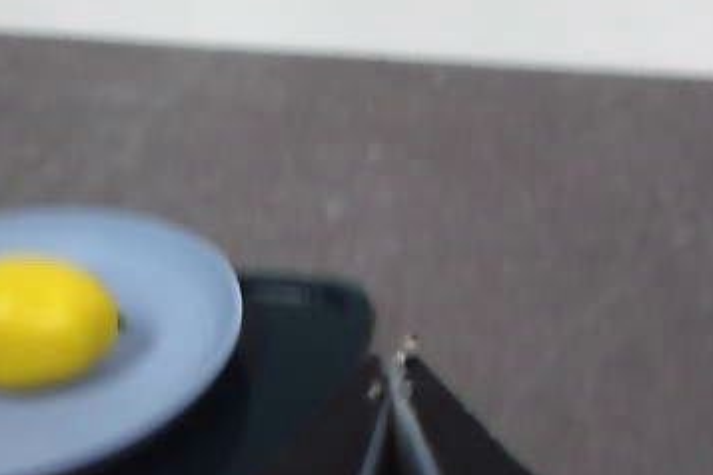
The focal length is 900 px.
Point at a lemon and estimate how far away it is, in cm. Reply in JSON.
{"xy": [18, 322], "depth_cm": 36.7}
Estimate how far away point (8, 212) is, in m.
0.534
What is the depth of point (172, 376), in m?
0.401
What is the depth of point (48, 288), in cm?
37.8
